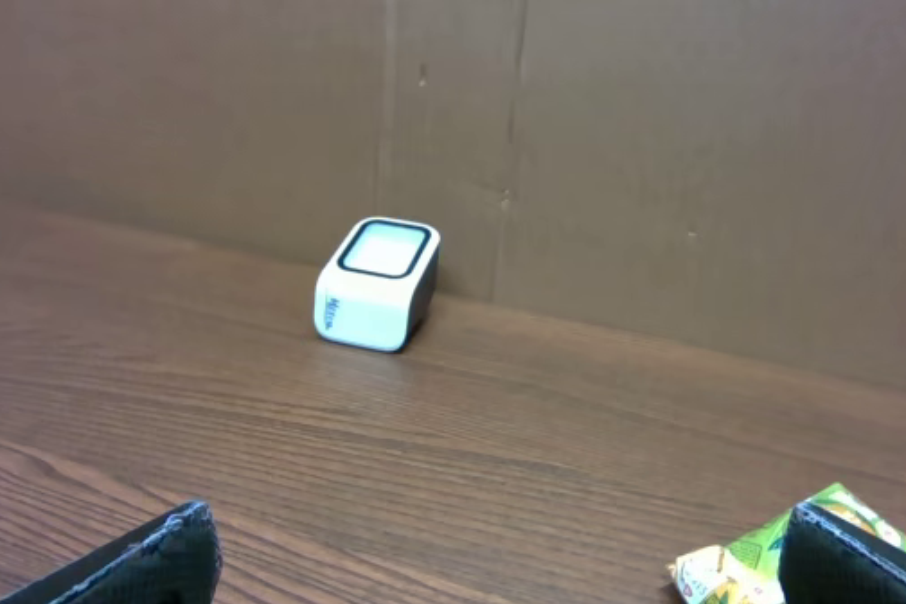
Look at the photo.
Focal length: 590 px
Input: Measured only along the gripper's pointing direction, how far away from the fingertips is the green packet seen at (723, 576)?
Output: I'd say 135 millimeters.
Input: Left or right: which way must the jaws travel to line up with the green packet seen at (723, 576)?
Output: Confirmed: right.
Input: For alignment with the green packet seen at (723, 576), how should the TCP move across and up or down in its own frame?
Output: You'd move 110 millimeters to the right and 159 millimeters down.
